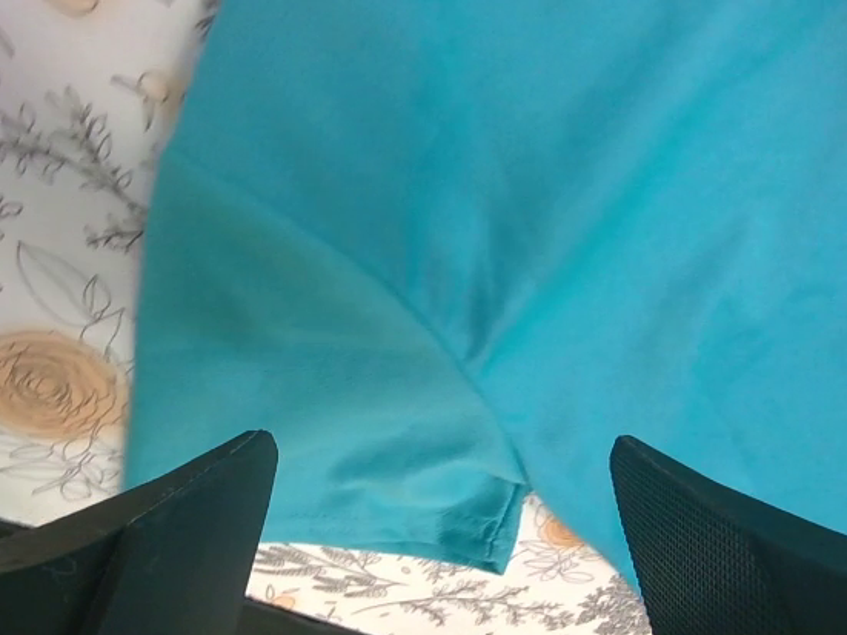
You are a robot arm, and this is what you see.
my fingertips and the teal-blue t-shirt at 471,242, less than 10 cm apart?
yep
